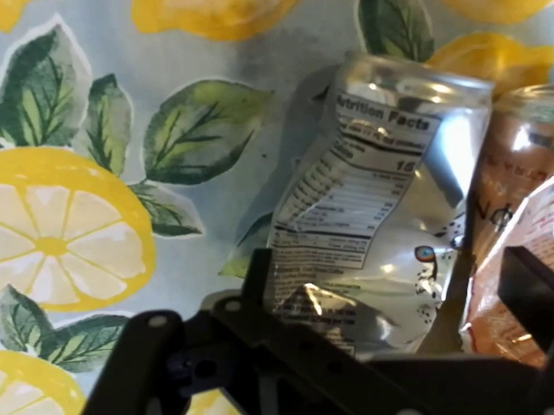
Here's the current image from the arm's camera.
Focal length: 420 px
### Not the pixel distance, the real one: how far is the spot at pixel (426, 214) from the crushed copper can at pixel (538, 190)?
47 mm

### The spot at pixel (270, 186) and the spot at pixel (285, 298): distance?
49 mm

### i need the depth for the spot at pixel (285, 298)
169 mm

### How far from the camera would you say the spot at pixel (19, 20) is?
154 mm

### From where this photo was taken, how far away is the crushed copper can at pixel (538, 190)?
160 mm

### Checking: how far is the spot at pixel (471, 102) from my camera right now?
134 mm

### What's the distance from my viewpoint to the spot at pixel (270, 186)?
187 mm

